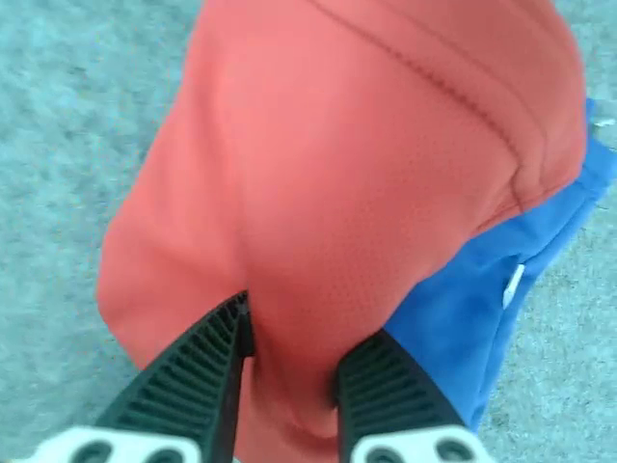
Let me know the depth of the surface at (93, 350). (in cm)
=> The camera is 23 cm from the surface at (93, 350).
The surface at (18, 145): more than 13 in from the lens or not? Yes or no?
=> no
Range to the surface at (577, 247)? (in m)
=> Somewhere near 0.28 m.
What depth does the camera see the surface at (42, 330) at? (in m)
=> It's about 0.23 m away.
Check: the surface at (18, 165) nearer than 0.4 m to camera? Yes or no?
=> yes
